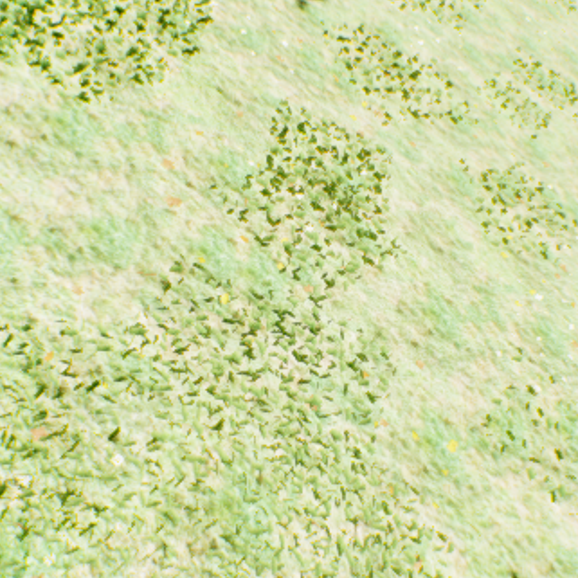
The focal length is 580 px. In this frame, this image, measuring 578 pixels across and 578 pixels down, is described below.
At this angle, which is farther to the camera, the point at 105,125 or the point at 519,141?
the point at 519,141

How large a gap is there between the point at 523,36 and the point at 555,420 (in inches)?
368

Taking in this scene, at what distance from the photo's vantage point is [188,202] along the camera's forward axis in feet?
17.9

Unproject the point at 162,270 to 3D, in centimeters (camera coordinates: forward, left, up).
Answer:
(487, 104, 14)

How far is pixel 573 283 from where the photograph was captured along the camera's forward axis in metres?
7.35

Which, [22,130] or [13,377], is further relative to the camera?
[22,130]

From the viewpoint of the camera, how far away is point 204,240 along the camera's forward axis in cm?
525

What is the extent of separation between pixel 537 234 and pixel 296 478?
5197 millimetres

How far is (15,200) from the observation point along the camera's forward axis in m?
4.70

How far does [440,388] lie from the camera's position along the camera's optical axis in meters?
5.34

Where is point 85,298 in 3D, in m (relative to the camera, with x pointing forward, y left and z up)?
(4.43, 1.53, -0.08)

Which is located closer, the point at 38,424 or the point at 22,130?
the point at 38,424

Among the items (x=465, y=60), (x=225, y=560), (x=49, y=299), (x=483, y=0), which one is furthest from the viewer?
(x=483, y=0)

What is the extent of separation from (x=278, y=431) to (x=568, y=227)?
5.90 m

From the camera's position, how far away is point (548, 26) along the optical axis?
1318 cm

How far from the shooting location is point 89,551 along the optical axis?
343 centimetres

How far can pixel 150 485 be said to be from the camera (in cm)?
380

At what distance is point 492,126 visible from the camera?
901 centimetres

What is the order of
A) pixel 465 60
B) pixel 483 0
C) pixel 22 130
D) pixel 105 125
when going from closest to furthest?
1. pixel 22 130
2. pixel 105 125
3. pixel 465 60
4. pixel 483 0

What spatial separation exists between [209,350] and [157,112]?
2772 millimetres

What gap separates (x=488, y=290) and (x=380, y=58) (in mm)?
4129

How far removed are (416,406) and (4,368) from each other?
10.9 feet

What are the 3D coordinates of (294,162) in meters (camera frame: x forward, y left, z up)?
(6.44, -0.07, 1.37)
